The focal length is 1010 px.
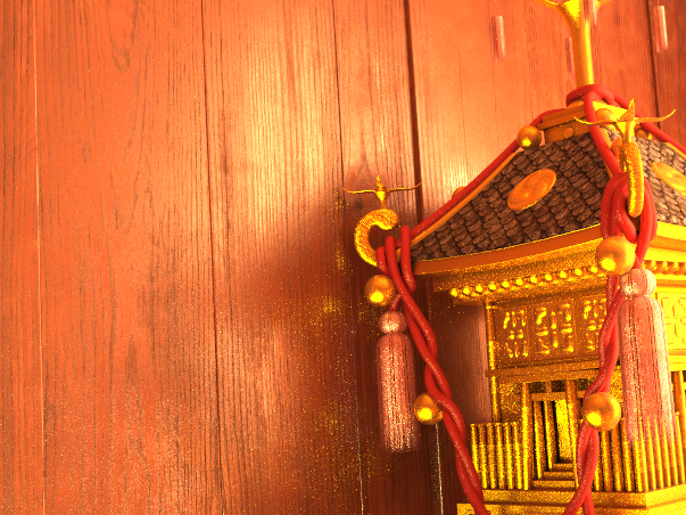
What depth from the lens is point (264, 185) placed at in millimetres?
1637

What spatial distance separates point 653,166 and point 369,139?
0.51m

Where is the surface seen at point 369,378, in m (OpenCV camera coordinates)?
(0.04, 0.20, 1.71)

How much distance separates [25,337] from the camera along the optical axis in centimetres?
137

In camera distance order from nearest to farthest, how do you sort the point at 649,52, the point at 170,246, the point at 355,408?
1. the point at 170,246
2. the point at 355,408
3. the point at 649,52

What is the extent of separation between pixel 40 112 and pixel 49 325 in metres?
0.29

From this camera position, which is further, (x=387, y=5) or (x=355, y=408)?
(x=387, y=5)

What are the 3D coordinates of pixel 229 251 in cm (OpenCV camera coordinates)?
(-17, -1, 158)

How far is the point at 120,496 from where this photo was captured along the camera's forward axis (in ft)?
4.66

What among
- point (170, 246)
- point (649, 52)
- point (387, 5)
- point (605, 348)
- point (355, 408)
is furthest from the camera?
point (649, 52)

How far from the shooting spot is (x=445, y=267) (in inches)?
62.9

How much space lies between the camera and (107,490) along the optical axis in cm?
141

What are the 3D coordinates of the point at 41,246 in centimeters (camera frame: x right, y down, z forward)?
(-39, -1, 141)

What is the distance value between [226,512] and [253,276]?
1.16 ft

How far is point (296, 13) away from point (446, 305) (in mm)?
573

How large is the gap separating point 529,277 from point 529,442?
260 millimetres

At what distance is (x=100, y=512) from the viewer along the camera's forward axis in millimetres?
1401

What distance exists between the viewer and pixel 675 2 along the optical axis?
97.6 inches

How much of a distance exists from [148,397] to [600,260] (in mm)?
657

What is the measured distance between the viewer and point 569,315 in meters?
1.53

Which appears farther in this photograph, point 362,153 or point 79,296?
point 362,153

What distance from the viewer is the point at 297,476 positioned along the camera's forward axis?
160 cm

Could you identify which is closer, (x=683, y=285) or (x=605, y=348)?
(x=605, y=348)
